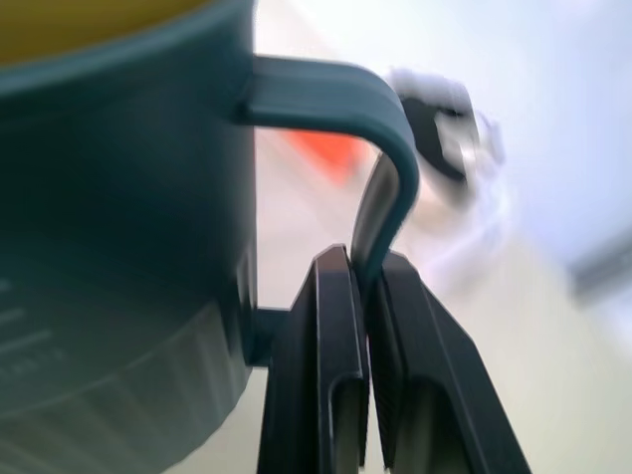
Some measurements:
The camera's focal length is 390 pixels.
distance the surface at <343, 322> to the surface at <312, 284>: 1.2 cm.
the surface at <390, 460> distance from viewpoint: 6.6 cm.
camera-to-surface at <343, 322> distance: 6.5 cm.
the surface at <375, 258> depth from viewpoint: 7.3 cm.
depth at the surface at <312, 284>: 7.5 cm.
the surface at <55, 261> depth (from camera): 6.1 cm.
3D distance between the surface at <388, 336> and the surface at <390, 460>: 2.2 cm.
